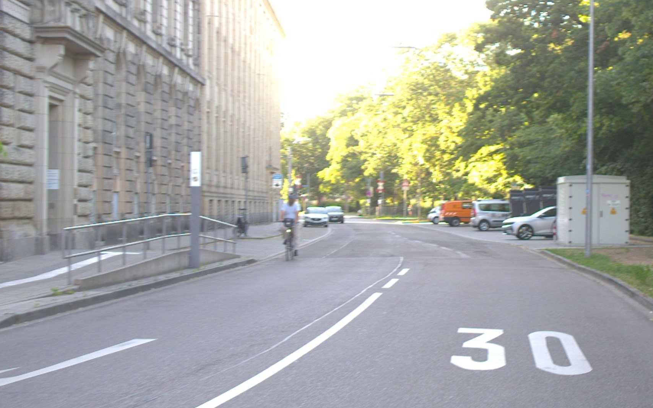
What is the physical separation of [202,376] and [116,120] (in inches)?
1103

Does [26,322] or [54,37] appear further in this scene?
[54,37]

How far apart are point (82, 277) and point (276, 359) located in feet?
28.8

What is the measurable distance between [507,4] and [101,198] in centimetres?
2373

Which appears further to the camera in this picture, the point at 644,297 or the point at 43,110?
the point at 43,110

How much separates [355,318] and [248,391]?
6.39m

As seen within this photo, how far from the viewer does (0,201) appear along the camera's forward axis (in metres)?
24.0

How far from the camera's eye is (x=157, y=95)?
148 ft

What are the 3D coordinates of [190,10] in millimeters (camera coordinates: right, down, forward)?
(-5522, -7813, 53051)

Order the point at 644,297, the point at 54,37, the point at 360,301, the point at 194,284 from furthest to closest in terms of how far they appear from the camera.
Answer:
the point at 54,37 > the point at 194,284 > the point at 644,297 > the point at 360,301

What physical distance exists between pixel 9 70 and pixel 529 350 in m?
13.6

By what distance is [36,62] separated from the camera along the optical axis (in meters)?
25.4

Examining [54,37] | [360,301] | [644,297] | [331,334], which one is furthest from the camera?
[54,37]

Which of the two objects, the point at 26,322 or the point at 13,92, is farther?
the point at 13,92

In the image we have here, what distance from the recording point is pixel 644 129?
56.8m

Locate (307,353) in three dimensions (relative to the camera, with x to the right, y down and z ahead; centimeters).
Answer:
(-18, 144, 1274)

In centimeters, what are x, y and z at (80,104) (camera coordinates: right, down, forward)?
(-544, -219, 2893)

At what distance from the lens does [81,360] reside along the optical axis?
12177 millimetres

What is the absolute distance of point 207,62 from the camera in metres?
59.1

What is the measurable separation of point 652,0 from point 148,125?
18344 millimetres

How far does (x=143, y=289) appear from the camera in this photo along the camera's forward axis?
21229 mm

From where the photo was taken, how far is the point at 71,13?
26.4 metres

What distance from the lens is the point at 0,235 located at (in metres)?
24.0
